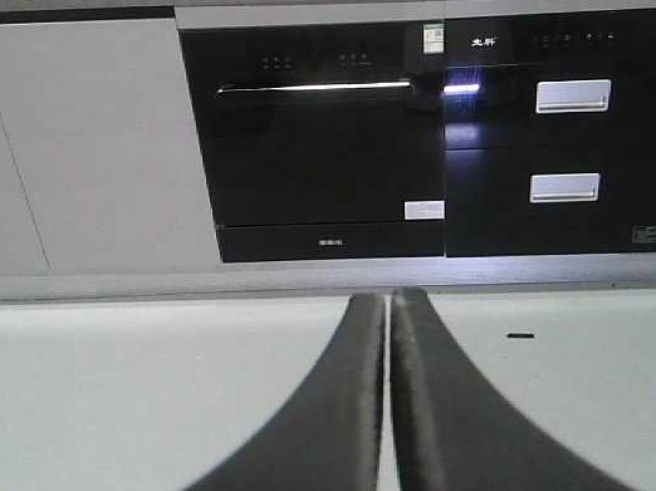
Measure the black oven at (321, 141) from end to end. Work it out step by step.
Physical size ≈ 56.7 cm
Endpoints: (201, 146), (442, 137)
Apparent size = √((442 - 201)² + (146 - 137)²) = 241 px
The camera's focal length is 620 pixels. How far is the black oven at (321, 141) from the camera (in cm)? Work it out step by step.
Depth = focal length × physical size / apparent size = 620 × 56.7 / 241 = 145.9 cm
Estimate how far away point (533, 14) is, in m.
1.336
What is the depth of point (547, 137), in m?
1.460
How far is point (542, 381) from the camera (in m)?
1.343
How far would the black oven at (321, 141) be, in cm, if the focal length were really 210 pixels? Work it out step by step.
Depth = focal length × physical size / apparent size = 210 × 56.7 / 241 = 49.4 cm
